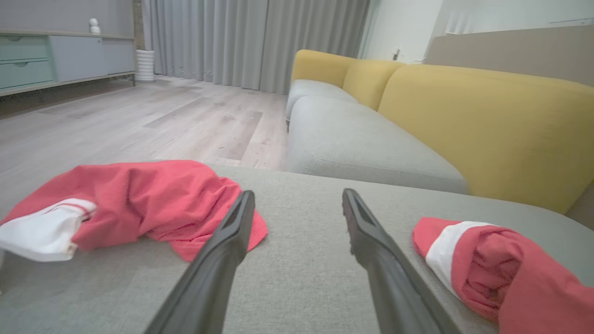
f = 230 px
Measured from the camera, the closer of point 321,76 and point 101,234 is point 101,234.
Point 186,83 appears at a camera distance of 3.15 m.
The straight-line distance between point 249,40 and point 117,26 is 1.62 m.
Taking depth into account, point 321,76 and point 463,251 are 2.83 m apart.
The z-distance from the camera to point 216,130 is 1.68 m.
